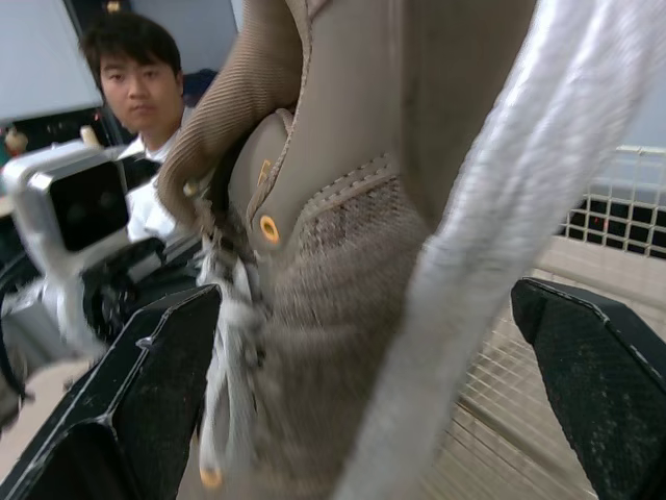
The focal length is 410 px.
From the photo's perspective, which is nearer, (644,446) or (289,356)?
(644,446)

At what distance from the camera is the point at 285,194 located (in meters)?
0.10

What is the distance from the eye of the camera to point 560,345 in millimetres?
82

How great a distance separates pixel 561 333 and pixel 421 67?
0.06 m

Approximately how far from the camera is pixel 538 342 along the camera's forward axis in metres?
0.09

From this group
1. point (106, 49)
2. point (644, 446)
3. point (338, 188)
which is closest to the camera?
point (644, 446)

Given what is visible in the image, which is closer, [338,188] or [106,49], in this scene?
[338,188]

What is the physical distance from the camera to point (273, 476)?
11.4cm

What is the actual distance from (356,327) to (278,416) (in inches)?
1.34

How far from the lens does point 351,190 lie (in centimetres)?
8.9

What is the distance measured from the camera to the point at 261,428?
0.361ft

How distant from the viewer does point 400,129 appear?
0.08 metres

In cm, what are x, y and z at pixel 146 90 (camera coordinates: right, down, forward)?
(-39.5, -34.6, 85.2)

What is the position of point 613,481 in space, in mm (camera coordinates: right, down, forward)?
(46, 38, 66)

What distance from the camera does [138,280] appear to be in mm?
203

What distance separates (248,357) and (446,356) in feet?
0.17

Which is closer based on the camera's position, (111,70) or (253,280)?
(253,280)

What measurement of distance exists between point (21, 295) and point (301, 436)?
0.723 ft

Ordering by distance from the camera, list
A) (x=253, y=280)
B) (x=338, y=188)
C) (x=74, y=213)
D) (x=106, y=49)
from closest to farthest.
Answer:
(x=338, y=188)
(x=253, y=280)
(x=74, y=213)
(x=106, y=49)

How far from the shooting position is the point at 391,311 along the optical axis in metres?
0.10

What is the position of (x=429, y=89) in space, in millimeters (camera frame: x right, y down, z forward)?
(19, -33, 80)

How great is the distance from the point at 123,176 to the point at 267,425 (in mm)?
158

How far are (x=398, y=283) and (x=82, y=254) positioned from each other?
0.572ft
